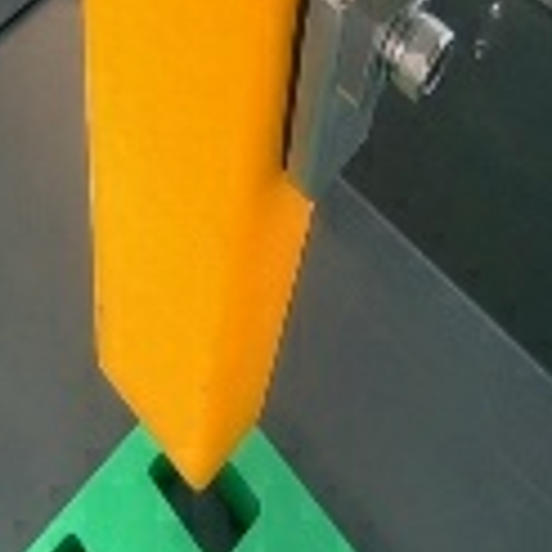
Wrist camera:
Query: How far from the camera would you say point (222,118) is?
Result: The camera is 126 millimeters from point (222,118).
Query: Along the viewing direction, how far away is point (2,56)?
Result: About 524 millimeters.
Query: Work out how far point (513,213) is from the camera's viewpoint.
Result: I'd say 437 millimeters.
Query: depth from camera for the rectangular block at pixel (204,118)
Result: About 129 millimeters.
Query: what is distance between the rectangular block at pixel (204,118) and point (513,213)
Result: I get 344 millimeters.
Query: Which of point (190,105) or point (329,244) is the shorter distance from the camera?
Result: Point (190,105), I think.
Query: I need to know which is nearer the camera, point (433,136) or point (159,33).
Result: Point (159,33), it seems.
